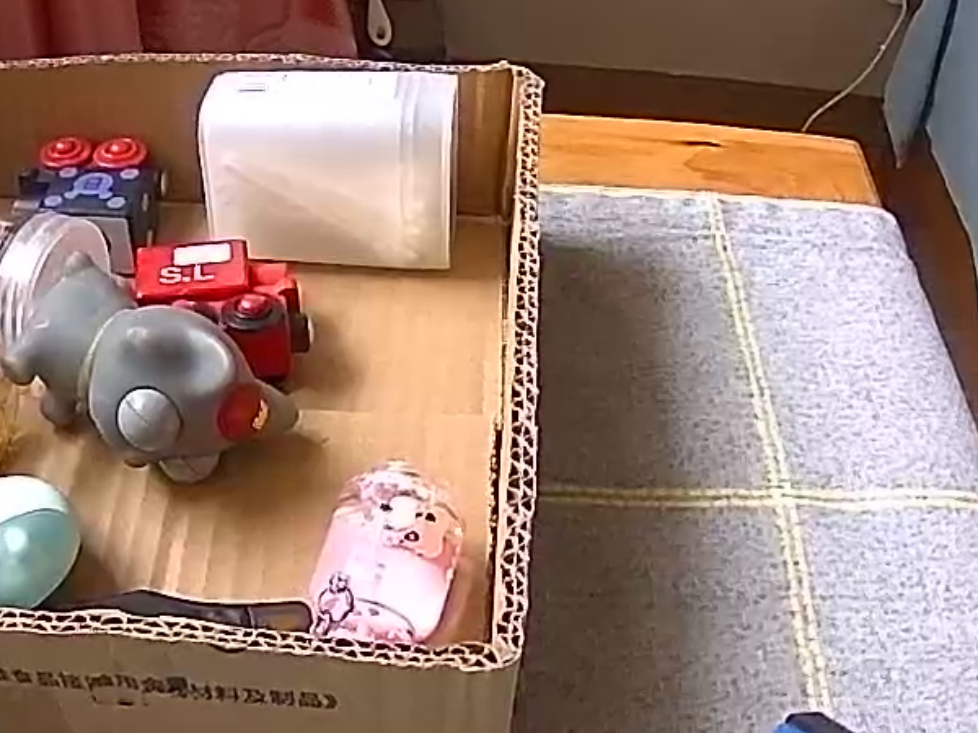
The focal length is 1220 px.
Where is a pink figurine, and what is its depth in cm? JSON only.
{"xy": [387, 554], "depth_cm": 29.6}
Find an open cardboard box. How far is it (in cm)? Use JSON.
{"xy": [158, 724], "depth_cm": 25.7}
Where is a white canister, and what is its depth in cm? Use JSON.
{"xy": [331, 188], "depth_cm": 39.7}
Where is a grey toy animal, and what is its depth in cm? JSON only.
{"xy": [158, 391], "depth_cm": 31.5}
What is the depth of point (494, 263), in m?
0.425
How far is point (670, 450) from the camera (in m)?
0.379
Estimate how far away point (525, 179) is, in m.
0.357
